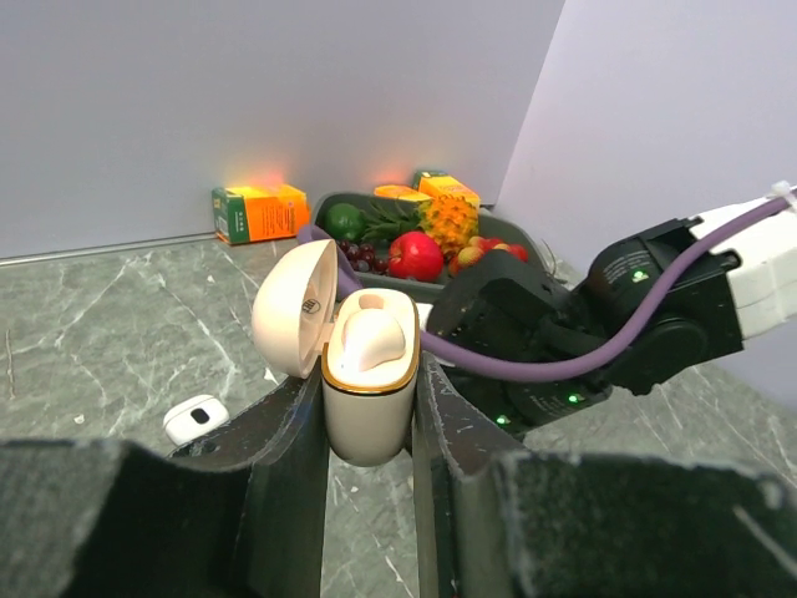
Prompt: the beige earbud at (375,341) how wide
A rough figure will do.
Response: 14 millimetres or so.

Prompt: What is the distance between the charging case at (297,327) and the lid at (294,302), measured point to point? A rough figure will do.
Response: About 6 millimetres.

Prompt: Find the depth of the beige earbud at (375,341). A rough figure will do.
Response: Maybe 110 millimetres.

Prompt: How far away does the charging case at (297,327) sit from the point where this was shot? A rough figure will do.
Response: Its depth is about 102 millimetres.

